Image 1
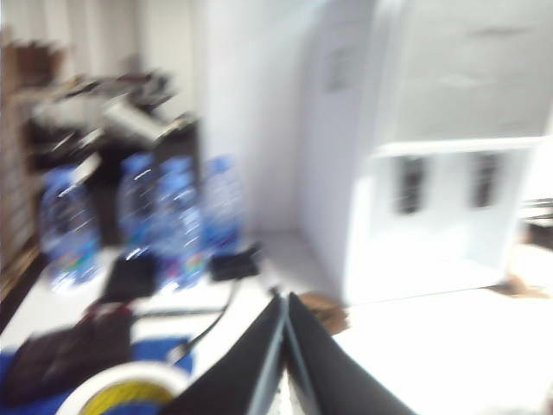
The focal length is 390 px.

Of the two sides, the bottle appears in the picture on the left.
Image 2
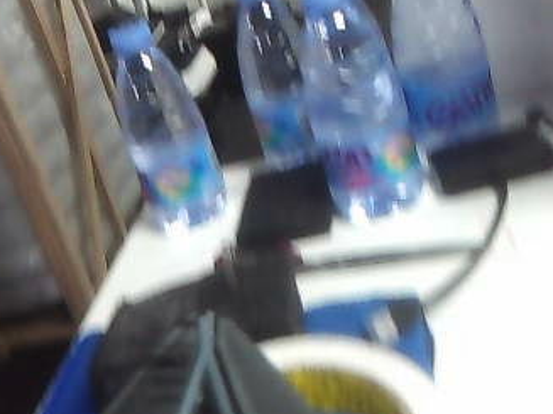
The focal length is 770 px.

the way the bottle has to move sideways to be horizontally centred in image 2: right.
